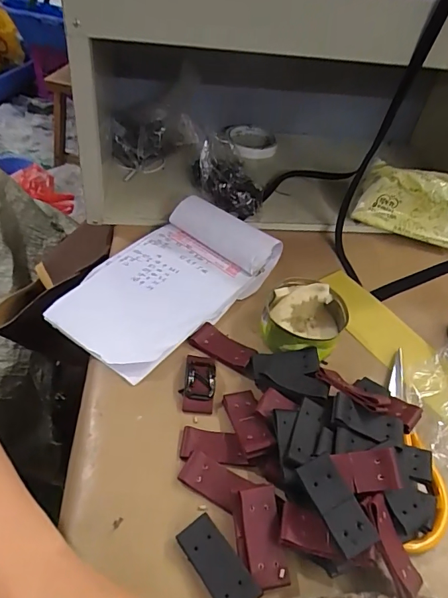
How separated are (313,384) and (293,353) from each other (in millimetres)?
43

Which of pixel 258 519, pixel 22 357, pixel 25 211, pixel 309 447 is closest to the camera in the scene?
pixel 258 519

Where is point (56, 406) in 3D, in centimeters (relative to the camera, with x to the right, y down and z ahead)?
(-30.4, 19.4, 78.1)

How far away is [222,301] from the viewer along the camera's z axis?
458 mm

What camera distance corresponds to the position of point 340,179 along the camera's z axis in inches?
24.04

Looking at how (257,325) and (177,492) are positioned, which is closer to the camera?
(177,492)

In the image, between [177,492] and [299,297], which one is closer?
[177,492]

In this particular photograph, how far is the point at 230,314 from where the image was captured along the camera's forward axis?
0.462 m

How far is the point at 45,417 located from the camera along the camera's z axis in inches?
30.81

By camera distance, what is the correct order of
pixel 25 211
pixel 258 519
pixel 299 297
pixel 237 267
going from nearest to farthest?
pixel 258 519 < pixel 299 297 < pixel 237 267 < pixel 25 211

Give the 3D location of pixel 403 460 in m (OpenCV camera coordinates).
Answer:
(0.143, 0.129, 0.343)

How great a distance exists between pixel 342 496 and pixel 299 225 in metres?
0.370

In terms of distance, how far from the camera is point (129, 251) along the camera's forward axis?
49.0 cm

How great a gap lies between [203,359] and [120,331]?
0.278 feet

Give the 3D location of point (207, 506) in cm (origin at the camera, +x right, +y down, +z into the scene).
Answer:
(-1.3, 15.6, 32.4)

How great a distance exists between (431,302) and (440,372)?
16.8 cm

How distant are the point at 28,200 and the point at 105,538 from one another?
28.57 inches

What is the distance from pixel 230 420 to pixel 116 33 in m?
0.333

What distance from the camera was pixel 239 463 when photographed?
0.349 m

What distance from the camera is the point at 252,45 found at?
1.241 ft

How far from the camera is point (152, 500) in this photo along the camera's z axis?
324 mm

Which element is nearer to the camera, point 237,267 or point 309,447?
point 309,447

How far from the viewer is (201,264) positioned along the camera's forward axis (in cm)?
49.1
